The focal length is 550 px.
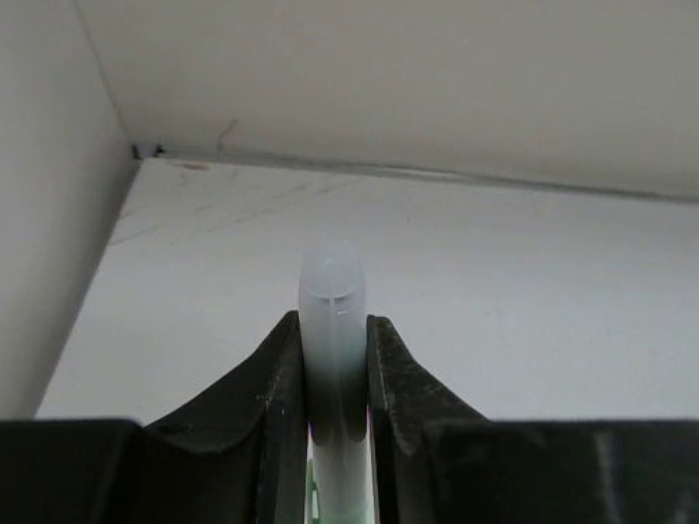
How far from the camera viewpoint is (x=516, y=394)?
44.9 centimetres

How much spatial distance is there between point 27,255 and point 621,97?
56.9cm

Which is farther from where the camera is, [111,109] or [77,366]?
[111,109]

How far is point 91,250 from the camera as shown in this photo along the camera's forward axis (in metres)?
0.541

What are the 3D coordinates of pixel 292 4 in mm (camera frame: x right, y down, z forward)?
(-51, -232, 491)

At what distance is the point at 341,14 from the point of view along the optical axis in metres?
0.495

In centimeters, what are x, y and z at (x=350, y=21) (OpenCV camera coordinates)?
(0.2, -22.1, 50.1)

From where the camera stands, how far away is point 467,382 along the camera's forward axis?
0.452 meters

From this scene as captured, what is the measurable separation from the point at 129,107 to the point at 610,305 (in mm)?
534

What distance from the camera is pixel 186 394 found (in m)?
0.427

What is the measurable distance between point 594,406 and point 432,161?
1.028ft

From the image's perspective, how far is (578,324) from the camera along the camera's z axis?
1.635ft

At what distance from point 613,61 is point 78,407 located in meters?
0.560

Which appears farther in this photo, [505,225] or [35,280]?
[505,225]

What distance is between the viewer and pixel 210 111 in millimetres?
587

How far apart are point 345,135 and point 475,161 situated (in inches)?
5.99

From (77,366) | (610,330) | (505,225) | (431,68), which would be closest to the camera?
(77,366)

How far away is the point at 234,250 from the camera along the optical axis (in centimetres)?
52.1

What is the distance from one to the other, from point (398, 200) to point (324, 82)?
143 millimetres

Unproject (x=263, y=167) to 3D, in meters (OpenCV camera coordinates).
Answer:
(-0.094, -0.104, 0.601)

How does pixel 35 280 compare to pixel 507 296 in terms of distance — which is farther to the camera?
pixel 507 296

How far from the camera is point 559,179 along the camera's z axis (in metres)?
0.632

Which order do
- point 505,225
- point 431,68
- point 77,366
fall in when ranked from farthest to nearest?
point 505,225
point 431,68
point 77,366
